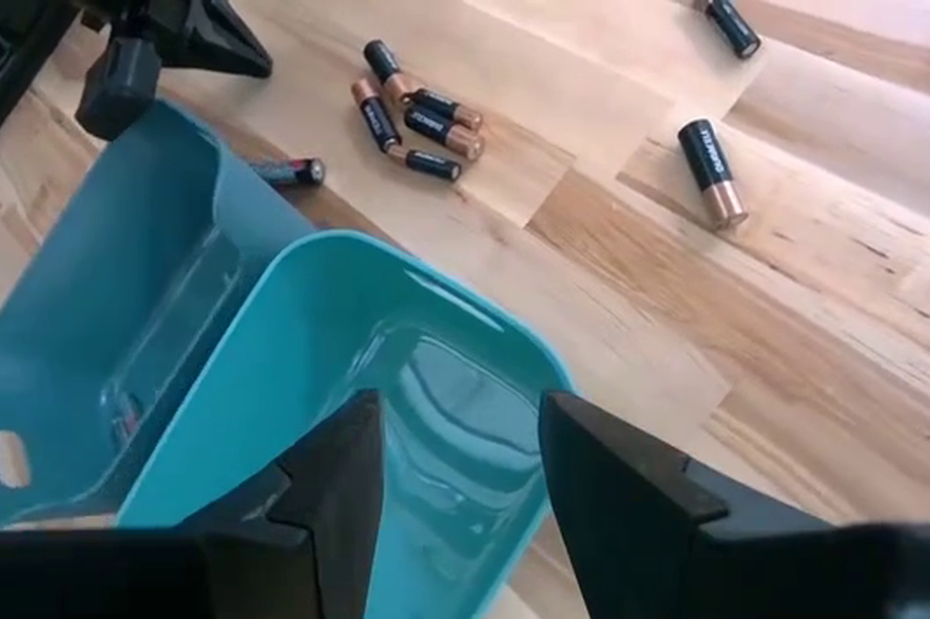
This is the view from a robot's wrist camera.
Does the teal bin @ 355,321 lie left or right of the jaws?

Left

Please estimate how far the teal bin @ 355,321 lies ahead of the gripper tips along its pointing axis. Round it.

17 centimeters

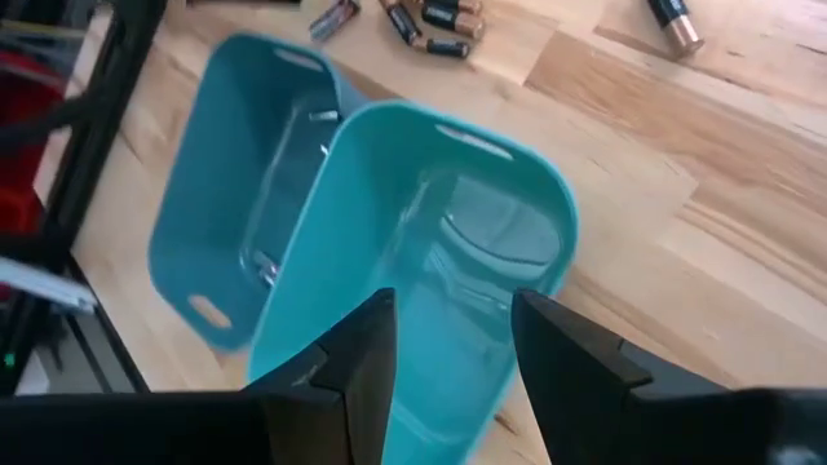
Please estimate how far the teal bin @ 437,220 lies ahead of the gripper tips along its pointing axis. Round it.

18 centimeters

